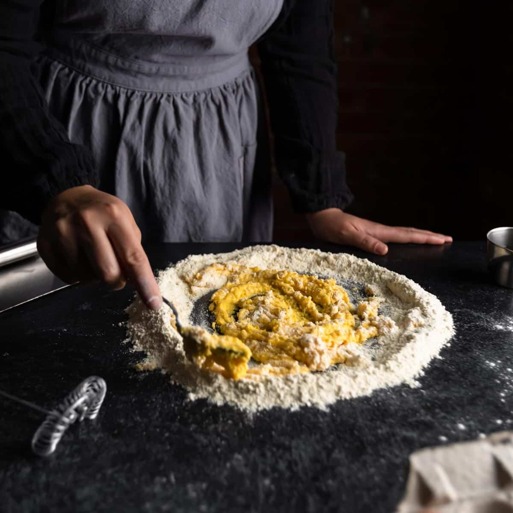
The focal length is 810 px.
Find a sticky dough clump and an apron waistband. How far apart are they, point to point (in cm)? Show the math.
Sticky dough clump: at (279, 321), depth ≈ 91.6 cm
Apron waistband: at (148, 70), depth ≈ 112.4 cm
Offset in the image plane ≈ 37.6 cm
Depth offset = 112.4 - 91.6 = 20.8 cm
Distance = √(offset in the image plane² + depth offset²) = √(37.6² + 20.8²) = 43.0 cm
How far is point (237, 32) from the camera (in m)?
1.15
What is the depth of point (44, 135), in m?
0.95
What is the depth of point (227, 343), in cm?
79.6
